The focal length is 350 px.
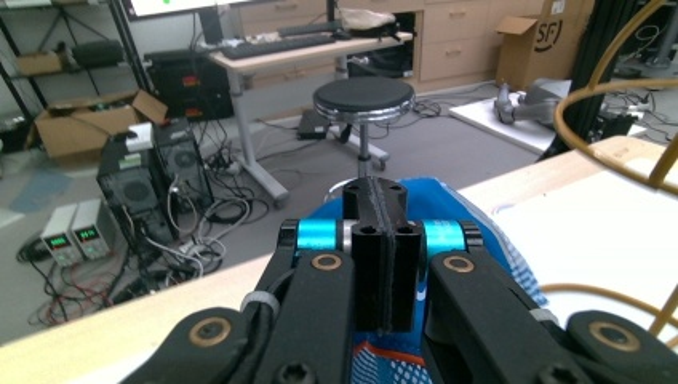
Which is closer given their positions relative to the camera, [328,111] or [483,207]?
[483,207]

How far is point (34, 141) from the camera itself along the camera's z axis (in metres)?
2.26

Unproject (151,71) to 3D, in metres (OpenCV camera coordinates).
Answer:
(-1.272, -0.816, 2.329)

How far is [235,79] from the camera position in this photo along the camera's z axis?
1543 mm

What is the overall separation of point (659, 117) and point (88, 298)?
10.356 feet

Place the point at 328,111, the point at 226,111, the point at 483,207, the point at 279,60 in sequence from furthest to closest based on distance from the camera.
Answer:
the point at 226,111 > the point at 279,60 > the point at 328,111 > the point at 483,207

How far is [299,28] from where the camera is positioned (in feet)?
5.55

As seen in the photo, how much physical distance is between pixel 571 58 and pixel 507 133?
1234 mm

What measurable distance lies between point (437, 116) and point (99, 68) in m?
2.28

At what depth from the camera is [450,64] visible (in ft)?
9.31

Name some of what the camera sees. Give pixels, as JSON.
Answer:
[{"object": "stand", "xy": [608, 88]}, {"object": "cap", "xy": [432, 202]}]

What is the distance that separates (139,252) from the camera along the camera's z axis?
129.6 cm

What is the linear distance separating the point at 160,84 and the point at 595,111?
2469mm

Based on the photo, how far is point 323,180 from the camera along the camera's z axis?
1.76 m

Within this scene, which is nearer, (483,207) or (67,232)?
(483,207)

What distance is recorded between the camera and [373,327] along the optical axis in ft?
0.29

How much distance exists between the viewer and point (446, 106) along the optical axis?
2.56 metres

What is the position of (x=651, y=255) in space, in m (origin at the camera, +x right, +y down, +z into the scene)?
(0.300, 0.061, 0.331)
